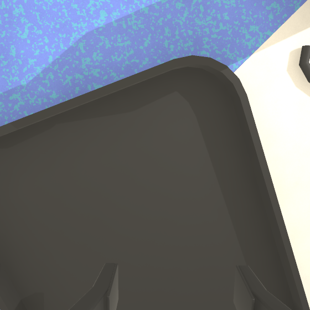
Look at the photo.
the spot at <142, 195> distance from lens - 0.21 m
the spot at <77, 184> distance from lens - 0.20 m
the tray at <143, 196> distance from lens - 0.21 m
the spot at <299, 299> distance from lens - 0.22 m
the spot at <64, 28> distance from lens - 0.18 m
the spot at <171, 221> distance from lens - 0.21 m
